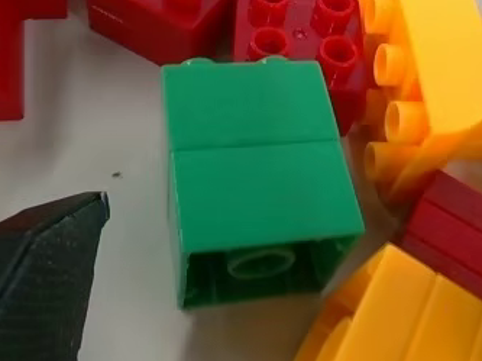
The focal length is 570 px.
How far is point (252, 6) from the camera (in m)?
0.13
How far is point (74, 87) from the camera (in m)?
0.14
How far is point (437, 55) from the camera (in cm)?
11.9
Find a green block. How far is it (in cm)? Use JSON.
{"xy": [264, 206], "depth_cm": 9.6}
